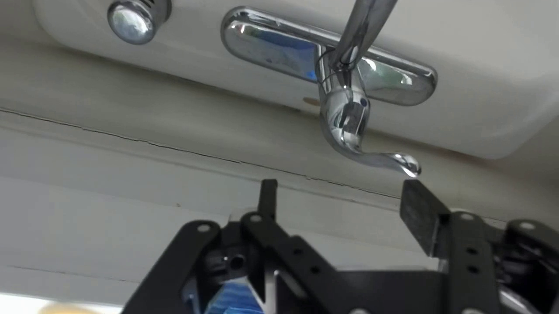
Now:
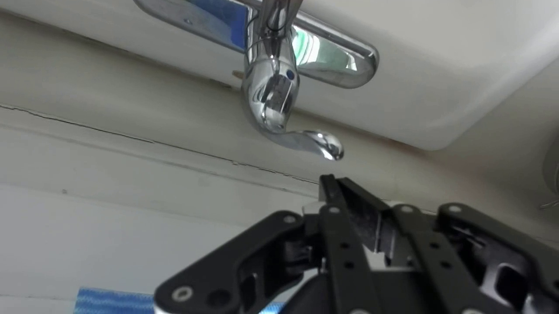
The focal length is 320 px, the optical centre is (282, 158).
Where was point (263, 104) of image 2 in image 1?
[341, 129]
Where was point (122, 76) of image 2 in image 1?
[213, 109]
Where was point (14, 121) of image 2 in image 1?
[139, 150]
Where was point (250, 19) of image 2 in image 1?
[320, 54]
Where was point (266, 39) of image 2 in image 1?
[338, 72]
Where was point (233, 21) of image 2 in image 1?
[306, 57]
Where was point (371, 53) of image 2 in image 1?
[429, 73]
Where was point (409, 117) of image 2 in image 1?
[468, 129]
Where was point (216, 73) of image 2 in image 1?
[288, 100]
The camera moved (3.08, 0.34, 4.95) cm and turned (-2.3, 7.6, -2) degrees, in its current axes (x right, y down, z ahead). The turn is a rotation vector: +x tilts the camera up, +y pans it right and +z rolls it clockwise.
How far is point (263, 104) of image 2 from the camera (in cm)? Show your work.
Same point in image 1: (341, 129)
Lens distortion: small
Corrected for the turn = (341, 129) rotated by (2.3, -7.6, 2) degrees = (299, 118)
Parallax in x = 299 - 263 = 36 px
Pixels from centre = 299 - 282 = 17 px
Depth = (focal length × move right - pixels from centre × move ahead) / parallax = (320 × 3.08 - 17 × 4.95) / 36 = (985.6 - 84.15) / 36 = 901.45 / 36 = 25.0 cm
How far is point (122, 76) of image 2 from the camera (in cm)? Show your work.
Same point in image 1: (213, 109)
Lens distortion: small
Corrected for the turn = (213, 109) rotated by (2.3, -7.6, 2) degrees = (168, 90)
Parallax in x = 168 - 122 = 46 px
Pixels from centre = 168 - 282 = -114 px
Depth = (focal length × move right - pixels from centre × move ahead) / parallax = (320 × 3.08 - (-114) × 4.95) / 46 = (985.6 - (-564.3)) / 46 = 1549.9 / 46 = 33.7 cm
